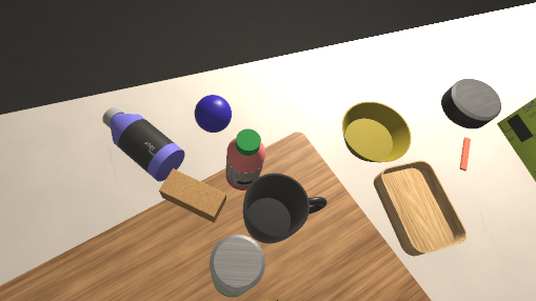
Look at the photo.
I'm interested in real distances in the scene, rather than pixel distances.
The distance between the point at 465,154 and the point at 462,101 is 87 millimeters.
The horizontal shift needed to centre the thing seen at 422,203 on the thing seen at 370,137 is 127 millimeters.
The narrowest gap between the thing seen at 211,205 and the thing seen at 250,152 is 23 millimeters.
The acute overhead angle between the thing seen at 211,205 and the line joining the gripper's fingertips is 25°.
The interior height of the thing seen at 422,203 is 24 millimeters.
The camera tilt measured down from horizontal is 61°.
